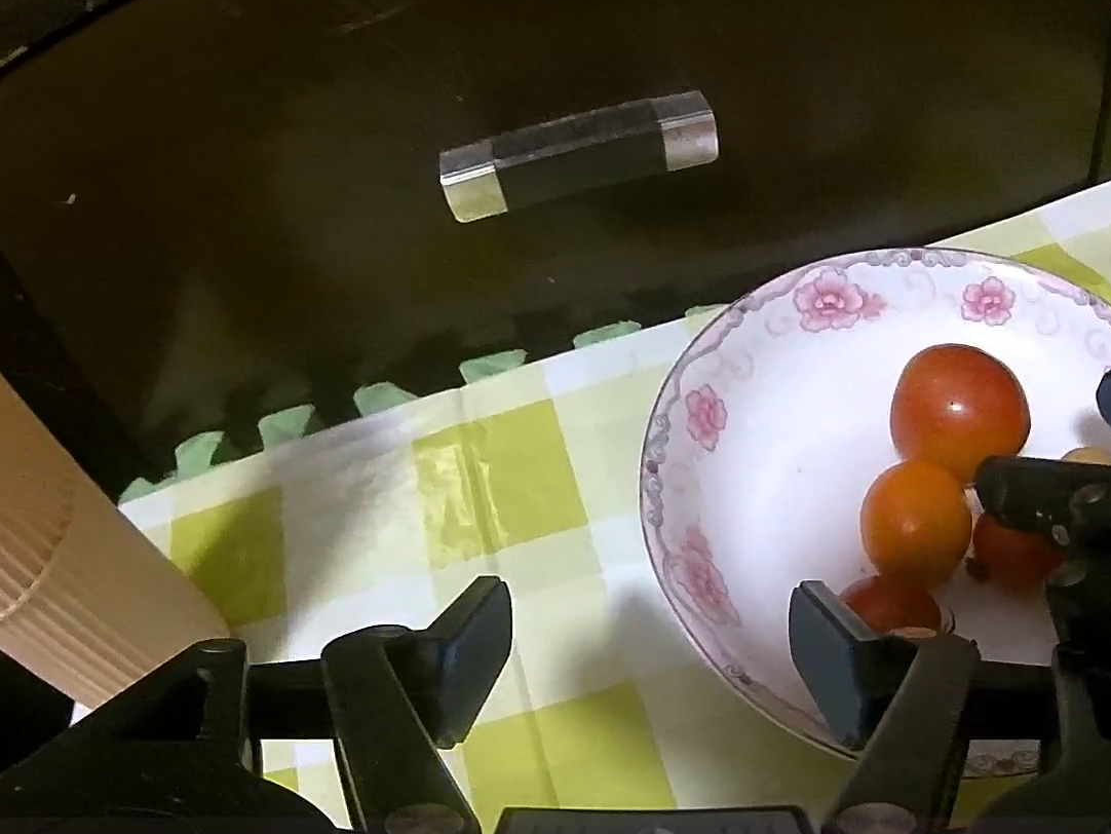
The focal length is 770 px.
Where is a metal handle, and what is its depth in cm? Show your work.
Pixel: (580, 153)
Edges: (441, 189), (715, 120)
Size in pixels = √((715 - 441)² + (189 - 120)²) = 283 px
Real size ≈ 8.9 cm
Depth = focal length × real size / size in pixels = 770 × 8.9 / 283 = 24.2 cm
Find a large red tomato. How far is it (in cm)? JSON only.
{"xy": [960, 408], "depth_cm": 20.7}
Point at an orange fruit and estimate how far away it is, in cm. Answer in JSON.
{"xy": [916, 523], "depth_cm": 19.7}
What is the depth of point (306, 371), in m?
0.287
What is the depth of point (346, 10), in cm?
19.5
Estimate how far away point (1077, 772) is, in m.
0.062
